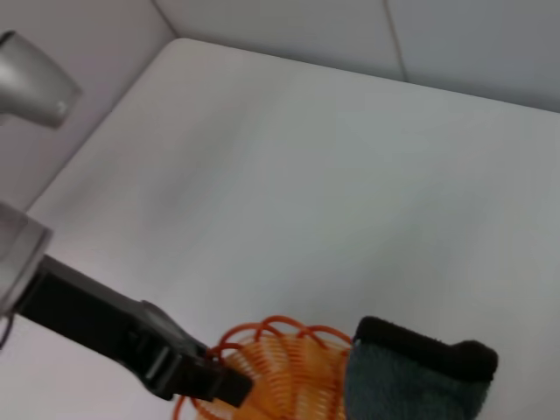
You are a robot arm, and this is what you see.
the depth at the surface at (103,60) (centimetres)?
approx. 58.1 cm

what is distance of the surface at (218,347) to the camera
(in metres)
approx. 0.280 m

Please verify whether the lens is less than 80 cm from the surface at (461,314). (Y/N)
Y

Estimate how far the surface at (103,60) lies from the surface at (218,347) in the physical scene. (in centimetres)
approx. 40.4 cm

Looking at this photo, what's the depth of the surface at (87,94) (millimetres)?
approx. 581 mm

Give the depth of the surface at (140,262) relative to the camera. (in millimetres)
approx. 479 mm

